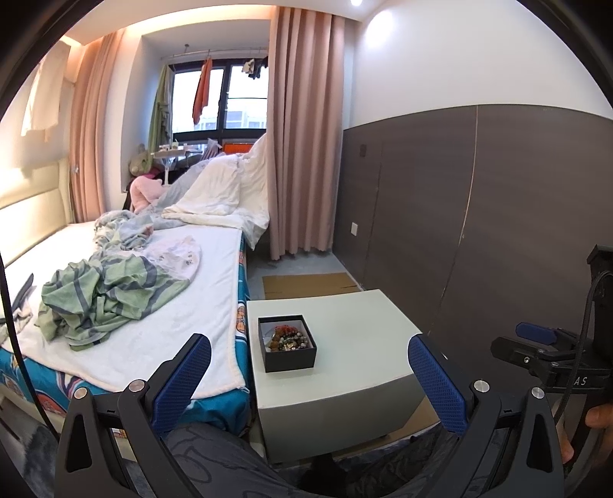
Looking at this photo, would you say the jewelry seen at <290, 338> is nearer to the camera than the spot at <482, 135>?
[1] Yes
[2] No
-> 1
I'd like to know which is nearer the camera: the spot at <460, 201> or the pale tabletop seen at <356, 344>.
[1] the spot at <460, 201>
[2] the pale tabletop seen at <356, 344>
-> 2
What's the range from the camera to the spot at <381, 181>?
[1] 266 cm
[2] 137 cm
-> 2
